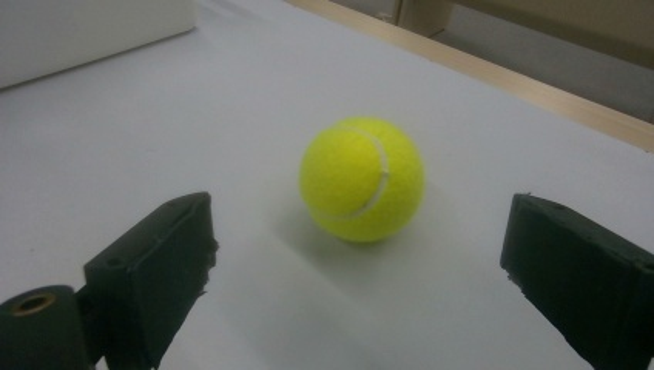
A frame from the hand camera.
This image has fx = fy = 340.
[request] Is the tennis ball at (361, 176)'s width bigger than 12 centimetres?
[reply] no
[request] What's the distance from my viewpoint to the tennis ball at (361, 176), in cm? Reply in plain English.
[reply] About 15.5 centimetres from the camera.
